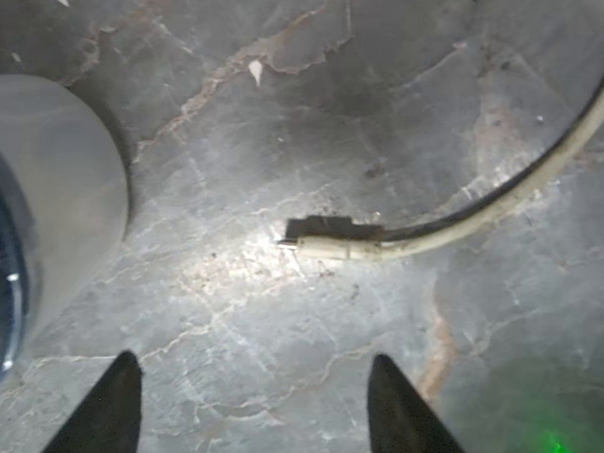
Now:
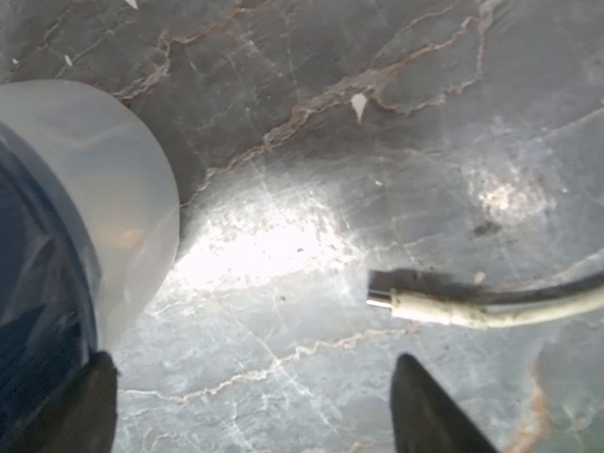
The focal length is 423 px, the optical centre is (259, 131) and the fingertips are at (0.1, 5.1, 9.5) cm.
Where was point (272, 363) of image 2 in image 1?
[212, 318]
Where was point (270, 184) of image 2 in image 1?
[192, 150]
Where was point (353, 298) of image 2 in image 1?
[273, 247]
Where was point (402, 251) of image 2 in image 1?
[308, 199]
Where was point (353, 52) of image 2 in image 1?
[246, 25]
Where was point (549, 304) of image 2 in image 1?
[434, 234]
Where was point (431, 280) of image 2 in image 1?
[335, 223]
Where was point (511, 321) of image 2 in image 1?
[400, 252]
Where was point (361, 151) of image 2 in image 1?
[263, 112]
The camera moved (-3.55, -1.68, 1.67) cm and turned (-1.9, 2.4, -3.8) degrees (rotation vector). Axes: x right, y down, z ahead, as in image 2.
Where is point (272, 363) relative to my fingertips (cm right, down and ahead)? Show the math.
In image 1: (212, 318)
Lens distortion: small
With the camera's turn undone = (212, 318) rotated by (1.9, -2.4, 3.8) degrees = (183, 298)
Parallax in x = 183 - 272 = -89 px
Pixels from centre = 183 - 259 = -76 px
Depth = (focal length * move right - pixels from centre * move ahead) / parallax = (423 * (-3.55) - (-76) * 1.67) / (-89) = (-1501.65 - (-126.92)) / (-89) = -1374.73 / (-89) = 15.4 cm
Right of the camera ~ 0.5 cm
Down from the camera ~ 7.9 cm
From the fingertips = (right, down, depth) - fingertips = (0.5, 7.9, 15.4) - (0.1, 5.1, 9.5) = (0.4, 2.8, 5.9) cm
Would the fingertips close on that exact spot? no
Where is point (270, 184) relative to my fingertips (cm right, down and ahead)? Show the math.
In image 1: (192, 150)
Lens distortion: small
With the camera's turn undone = (192, 150) rotated by (1.9, -2.4, 3.8) degrees = (173, 131)
Parallax in x = 173 - 270 = -97 px
Pixels from centre = 173 - 259 = -86 px
Depth = (focal length * move right - pixels from centre * move ahead) / parallax = (423 * (-3.55) - (-86) * 1.67) / (-97) = (-1501.65 - (-143.62)) / (-97) = -1358.03 / (-97) = 14.0 cm
Right of the camera ~ 0.4 cm
Down from the camera ~ 1.6 cm
From the fingertips = (right, down, depth) - fingertips = (0.4, 1.6, 14.0) - (0.1, 5.1, 9.5) = (0.3, -3.5, 4.5) cm
Would the fingertips close on that exact spot? no
